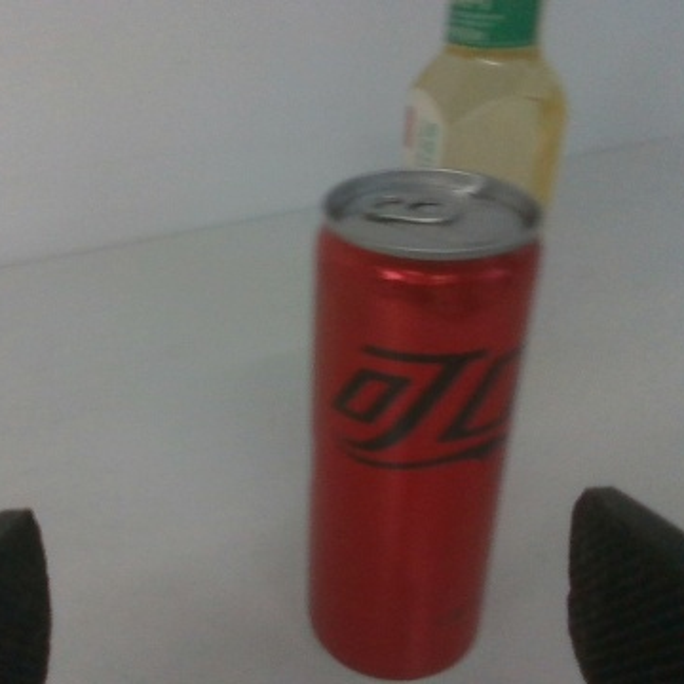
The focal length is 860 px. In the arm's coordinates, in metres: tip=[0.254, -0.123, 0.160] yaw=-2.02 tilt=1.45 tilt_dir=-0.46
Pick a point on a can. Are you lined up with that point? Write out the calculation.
Can: pixel (422, 418)
Spot straight below the gripper: below the image
Offset right in the image ~ 0.032 m
Offset up in the image ~ 0.092 m
Image right, in the arm's axes = (cos(yaw), sin(yaw)) = (cos(-2.02), sin(-2.02)) = (-0.434, -0.901)
Image up, in the arm's axes = (-sin(yaw), cos(yaw)) = (0.901, -0.434)
Move = offset right * image right + offset up * image up = 0.032 * (-0.434, -0.901) + 0.092 * (0.901, -0.434) = (0.069, -0.069) m
New position = tip + move = (0.254, -0.123) + (0.069, -0.069) = (0.323, -0.192) m
Length of the move = sqrt(0.069**2 + (-0.069)**2) = 0.098 m
Lined up (within 0.02 m)? 0.098 >= 0.02, so no
